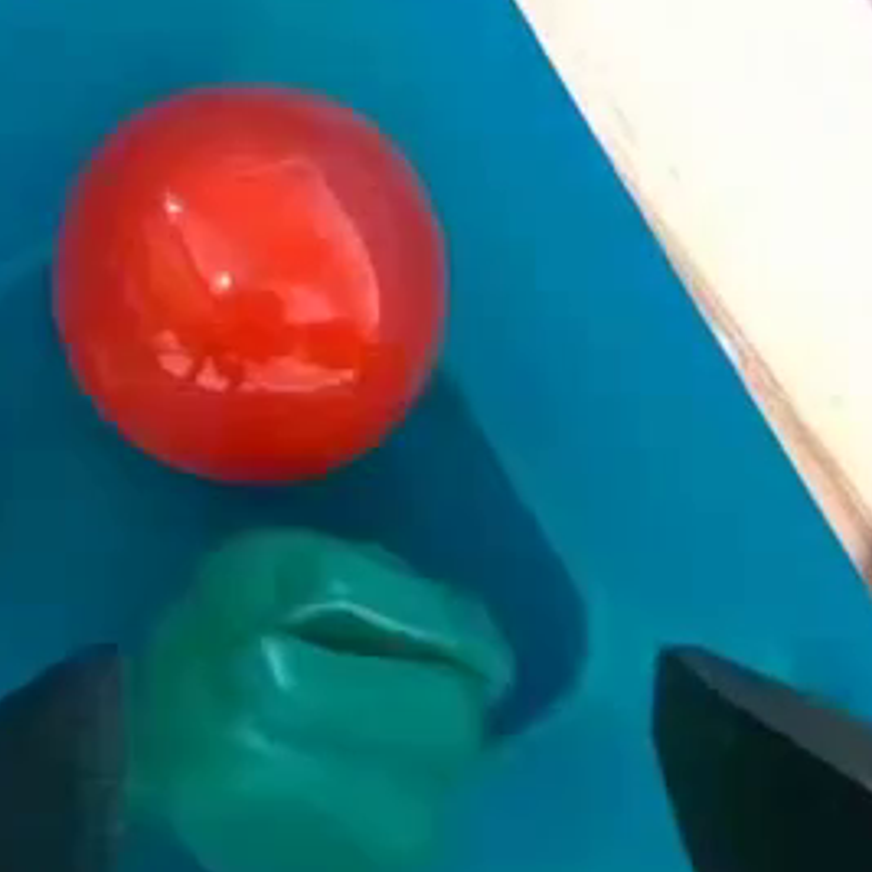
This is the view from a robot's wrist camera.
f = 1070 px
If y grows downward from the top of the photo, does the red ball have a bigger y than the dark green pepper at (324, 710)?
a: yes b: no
b
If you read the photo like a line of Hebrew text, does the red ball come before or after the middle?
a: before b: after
b
